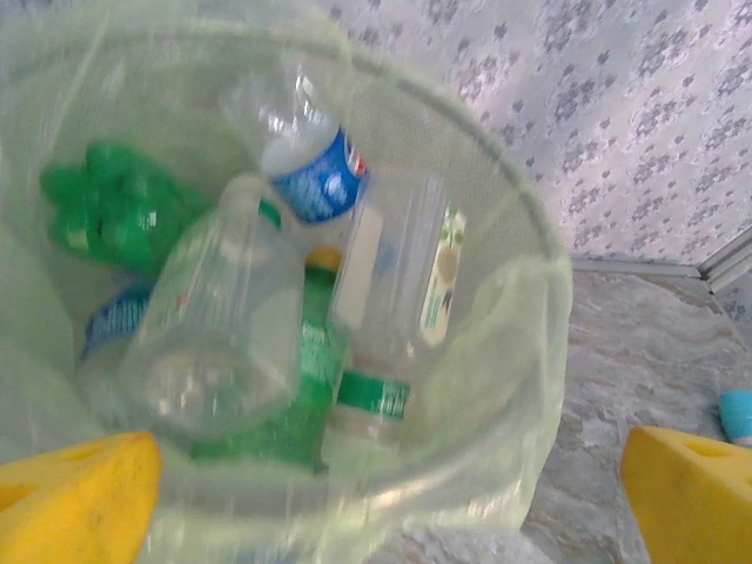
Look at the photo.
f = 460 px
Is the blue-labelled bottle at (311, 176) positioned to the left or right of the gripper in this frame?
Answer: Left.
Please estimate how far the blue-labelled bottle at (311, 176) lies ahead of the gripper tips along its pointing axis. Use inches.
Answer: Approximately 7.8 in.
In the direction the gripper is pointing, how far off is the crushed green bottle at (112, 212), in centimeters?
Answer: Approximately 14.1 cm.
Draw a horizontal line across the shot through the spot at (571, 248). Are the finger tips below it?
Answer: Yes.
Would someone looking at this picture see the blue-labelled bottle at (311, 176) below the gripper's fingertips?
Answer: No.
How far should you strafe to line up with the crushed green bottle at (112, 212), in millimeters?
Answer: Left 131 mm.
